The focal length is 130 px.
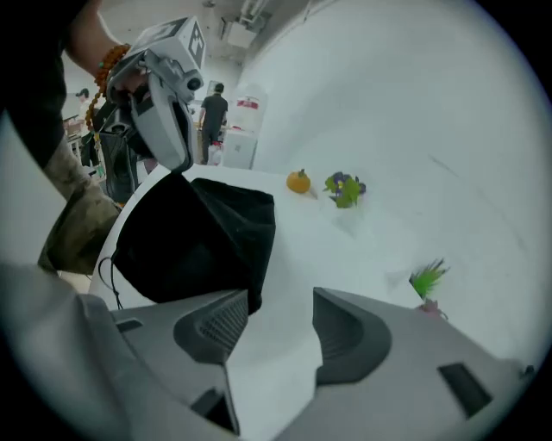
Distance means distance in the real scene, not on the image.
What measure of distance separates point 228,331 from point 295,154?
2.393 feet

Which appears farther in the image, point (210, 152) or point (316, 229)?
point (210, 152)

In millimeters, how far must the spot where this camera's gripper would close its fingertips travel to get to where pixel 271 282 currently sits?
101

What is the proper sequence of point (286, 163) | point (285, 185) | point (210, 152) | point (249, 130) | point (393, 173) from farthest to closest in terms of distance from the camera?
point (210, 152)
point (249, 130)
point (286, 163)
point (285, 185)
point (393, 173)

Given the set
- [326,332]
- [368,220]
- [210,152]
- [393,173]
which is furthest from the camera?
[210,152]

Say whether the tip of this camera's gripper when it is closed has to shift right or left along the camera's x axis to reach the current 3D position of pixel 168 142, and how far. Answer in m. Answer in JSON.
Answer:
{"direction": "left", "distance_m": 0.087}

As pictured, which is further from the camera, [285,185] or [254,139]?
[254,139]

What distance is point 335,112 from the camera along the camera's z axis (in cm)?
39.6

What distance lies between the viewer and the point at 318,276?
0.766 ft

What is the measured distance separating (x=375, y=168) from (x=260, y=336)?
1.523 feet

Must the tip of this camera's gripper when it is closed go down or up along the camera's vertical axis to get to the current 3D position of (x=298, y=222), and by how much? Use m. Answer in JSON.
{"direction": "up", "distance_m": 0.054}

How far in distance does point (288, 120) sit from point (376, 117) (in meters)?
0.574

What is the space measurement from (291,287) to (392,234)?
0.303 meters

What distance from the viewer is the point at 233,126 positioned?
1.033 m

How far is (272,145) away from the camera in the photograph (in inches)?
33.92

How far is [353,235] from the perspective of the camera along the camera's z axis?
1.264 ft

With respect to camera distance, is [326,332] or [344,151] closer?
[326,332]

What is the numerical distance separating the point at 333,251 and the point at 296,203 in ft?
0.665

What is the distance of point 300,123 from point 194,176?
23.15 inches

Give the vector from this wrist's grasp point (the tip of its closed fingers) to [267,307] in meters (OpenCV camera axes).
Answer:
(-0.007, 0.067, 0.059)

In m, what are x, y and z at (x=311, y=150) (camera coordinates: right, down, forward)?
(0.156, -0.331, 0.534)

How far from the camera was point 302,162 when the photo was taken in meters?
0.594

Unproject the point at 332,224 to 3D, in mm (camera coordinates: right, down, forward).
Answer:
(177, 4, 399)

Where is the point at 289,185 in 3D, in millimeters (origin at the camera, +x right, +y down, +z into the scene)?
(48, -151, 508)

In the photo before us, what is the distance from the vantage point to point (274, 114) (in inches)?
32.96

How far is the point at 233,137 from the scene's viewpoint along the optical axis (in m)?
1.032

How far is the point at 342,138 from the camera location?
15.39 inches
